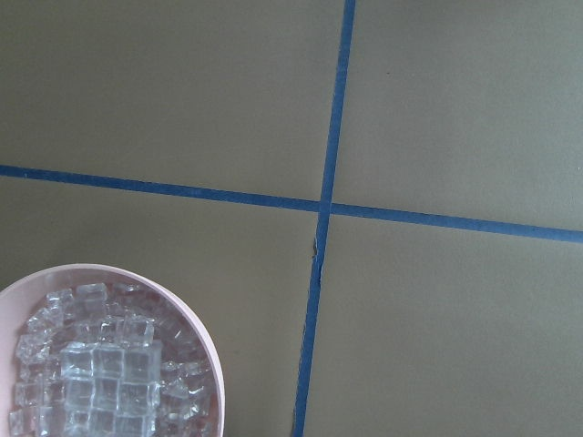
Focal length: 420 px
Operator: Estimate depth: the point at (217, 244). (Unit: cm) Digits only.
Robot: 39.1
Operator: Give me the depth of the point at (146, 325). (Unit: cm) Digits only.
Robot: 33.7
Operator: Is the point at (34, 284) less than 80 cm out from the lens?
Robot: yes
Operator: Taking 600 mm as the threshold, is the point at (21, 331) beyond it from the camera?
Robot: no
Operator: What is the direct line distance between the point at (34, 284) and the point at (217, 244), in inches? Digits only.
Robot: 5.8
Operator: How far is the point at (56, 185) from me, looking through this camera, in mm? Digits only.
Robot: 406
